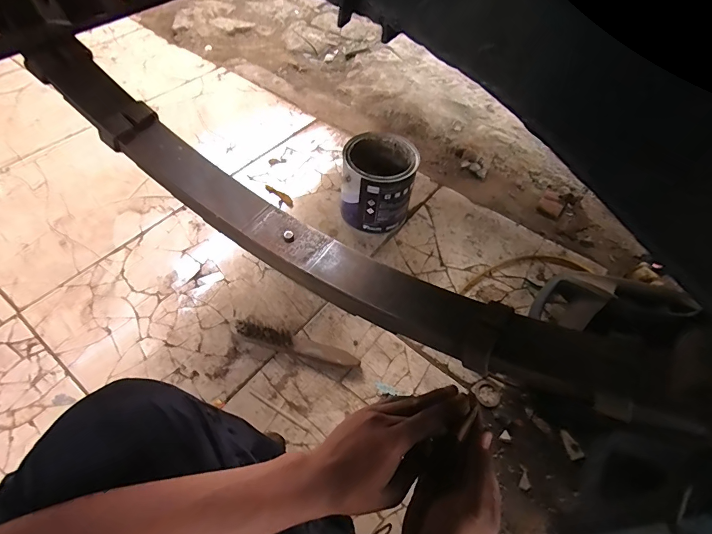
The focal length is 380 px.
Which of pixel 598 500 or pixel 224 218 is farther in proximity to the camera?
pixel 598 500

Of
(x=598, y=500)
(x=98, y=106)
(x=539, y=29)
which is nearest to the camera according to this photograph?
(x=539, y=29)

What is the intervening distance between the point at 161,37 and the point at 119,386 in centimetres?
117.3

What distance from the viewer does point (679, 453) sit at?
47.9 centimetres

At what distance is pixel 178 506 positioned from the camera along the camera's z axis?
12.12 inches

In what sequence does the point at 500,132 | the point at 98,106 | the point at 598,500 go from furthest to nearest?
the point at 500,132 > the point at 598,500 > the point at 98,106

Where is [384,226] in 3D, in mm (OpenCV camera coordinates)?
(59, -83, 788)

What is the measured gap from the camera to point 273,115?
986 mm

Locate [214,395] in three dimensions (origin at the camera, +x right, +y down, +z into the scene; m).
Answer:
(-0.223, 0.202, 0.603)

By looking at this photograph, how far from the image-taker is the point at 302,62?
3.772 feet

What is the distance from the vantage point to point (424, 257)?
0.778 m

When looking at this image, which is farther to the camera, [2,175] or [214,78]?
[214,78]

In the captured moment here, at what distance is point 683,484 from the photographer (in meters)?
0.438

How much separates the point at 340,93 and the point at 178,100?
430 millimetres

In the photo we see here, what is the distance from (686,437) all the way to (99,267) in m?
0.933

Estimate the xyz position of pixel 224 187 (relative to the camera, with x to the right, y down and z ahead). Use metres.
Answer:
(-0.172, -0.104, 0.499)

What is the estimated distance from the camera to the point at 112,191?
807 millimetres

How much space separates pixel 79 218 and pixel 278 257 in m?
0.547

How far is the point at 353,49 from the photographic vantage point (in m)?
1.203

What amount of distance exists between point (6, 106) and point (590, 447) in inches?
56.55

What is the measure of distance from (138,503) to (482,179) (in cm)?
86.4

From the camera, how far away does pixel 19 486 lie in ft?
1.053
